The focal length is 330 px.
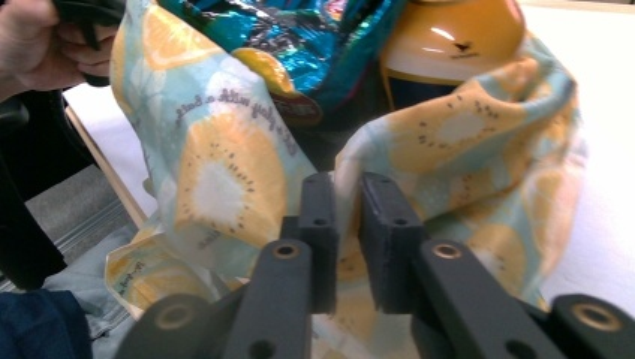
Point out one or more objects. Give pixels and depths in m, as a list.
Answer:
- printed cloth (225, 180): 0.104 m

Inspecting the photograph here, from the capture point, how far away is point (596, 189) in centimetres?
21.6

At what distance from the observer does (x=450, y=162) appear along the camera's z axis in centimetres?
11.7

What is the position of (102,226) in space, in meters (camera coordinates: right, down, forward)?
(-0.834, 0.182, 1.262)

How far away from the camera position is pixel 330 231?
0.076 metres

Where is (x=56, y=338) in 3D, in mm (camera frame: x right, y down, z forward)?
(-226, 138, 280)

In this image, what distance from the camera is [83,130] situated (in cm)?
43.1

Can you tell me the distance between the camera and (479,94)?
0.334 ft

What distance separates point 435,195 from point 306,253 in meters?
0.077

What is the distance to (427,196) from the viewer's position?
126 mm

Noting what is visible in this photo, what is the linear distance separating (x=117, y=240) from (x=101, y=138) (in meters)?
0.127

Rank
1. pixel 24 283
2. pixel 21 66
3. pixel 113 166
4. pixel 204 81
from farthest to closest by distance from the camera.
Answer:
pixel 24 283, pixel 113 166, pixel 21 66, pixel 204 81

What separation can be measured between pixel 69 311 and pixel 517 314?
0.386 m

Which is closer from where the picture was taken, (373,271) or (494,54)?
(373,271)

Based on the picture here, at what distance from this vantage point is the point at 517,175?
5.35 inches

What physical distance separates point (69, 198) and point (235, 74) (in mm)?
1665

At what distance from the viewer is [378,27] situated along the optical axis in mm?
136

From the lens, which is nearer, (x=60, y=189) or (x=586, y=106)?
(x=586, y=106)
